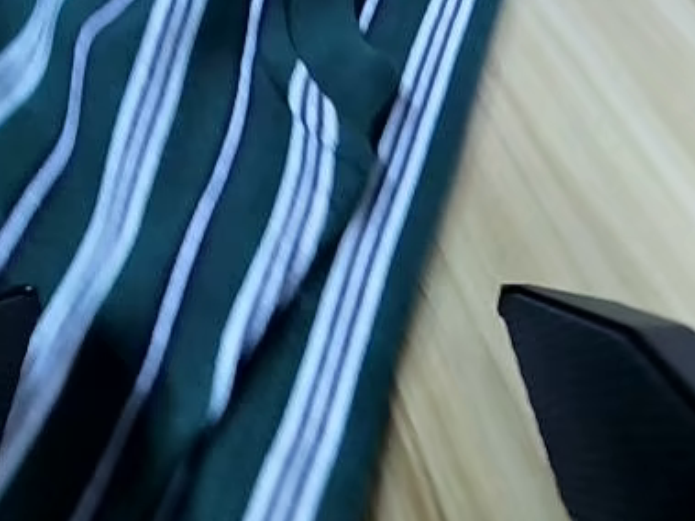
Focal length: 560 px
From where the picture was taken, the surface at (336, 210) is about 13.2 cm away.
Checking the surface at (325, 323) against the surface at (613, 382), the one with less depth is the surface at (613, 382).
Seen from the camera, the surface at (479, 57) lies at a depth of 15.3 cm.
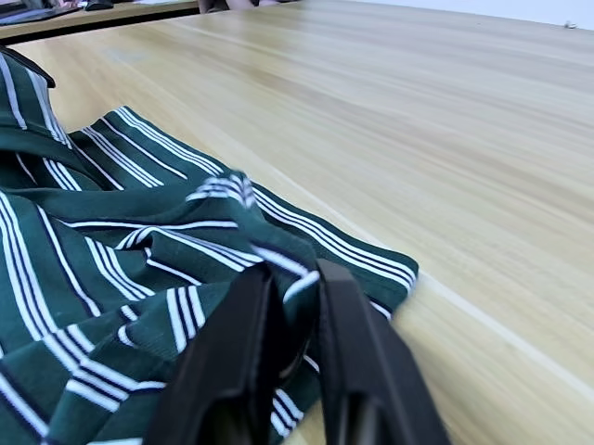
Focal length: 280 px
From where the picture was taken, the surface at (86, 161) is about 22.1 cm away.
Checking the surface at (395, 198) against the surface at (451, 349), the one with less depth is the surface at (451, 349).
Seen from the camera, the surface at (240, 57) lies at a depth of 43.8 cm.
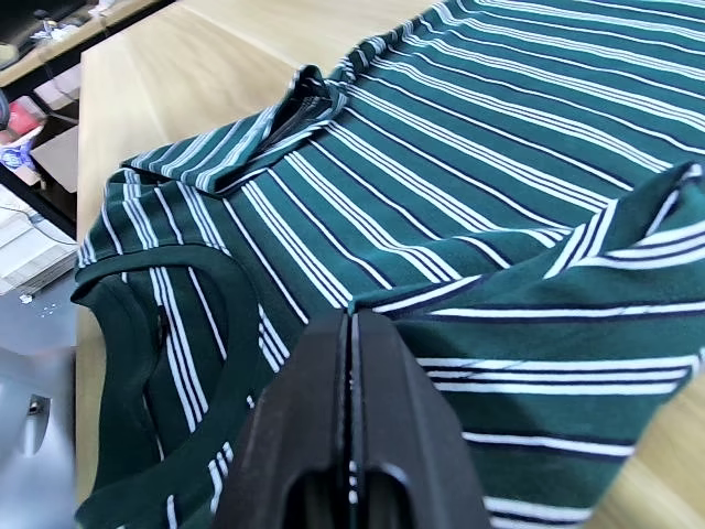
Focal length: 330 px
From where the picture was taken, the surface at (372, 287) is about 14.0 cm away.
Checking the surface at (407, 268) against the surface at (447, 64), the one with less depth is the surface at (407, 268).
Seen from the camera, the surface at (452, 272) lies at a depth of 12.9 cm.
